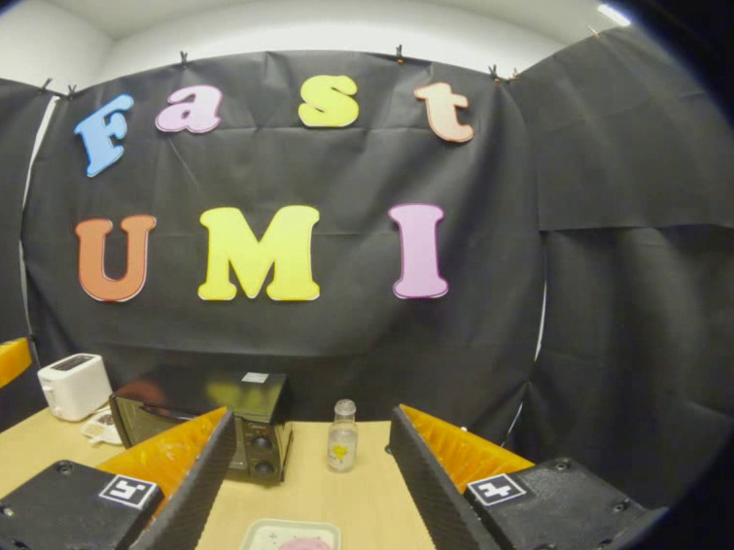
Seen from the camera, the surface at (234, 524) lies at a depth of 320 mm.
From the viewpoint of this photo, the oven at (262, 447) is 430 mm away.
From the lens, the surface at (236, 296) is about 831 mm away.
